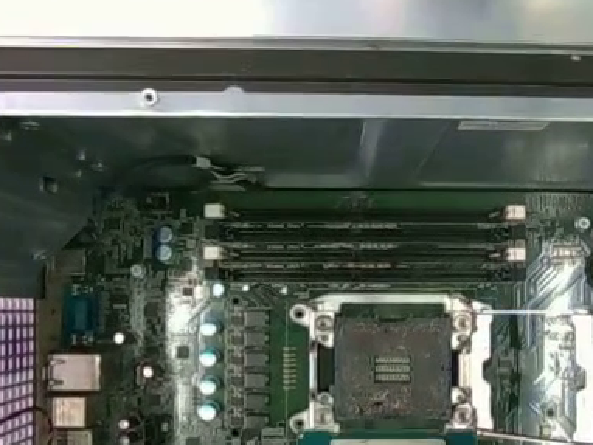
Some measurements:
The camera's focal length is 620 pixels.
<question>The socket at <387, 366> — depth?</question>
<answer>I'd estimate 0.303 m.</answer>
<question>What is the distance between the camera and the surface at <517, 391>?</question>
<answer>0.301 m or so.</answer>
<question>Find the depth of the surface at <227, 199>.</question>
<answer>The surface at <227, 199> sits about 0.322 m away.</answer>
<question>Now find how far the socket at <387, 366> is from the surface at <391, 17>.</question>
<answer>They're about 0.195 m apart.</answer>
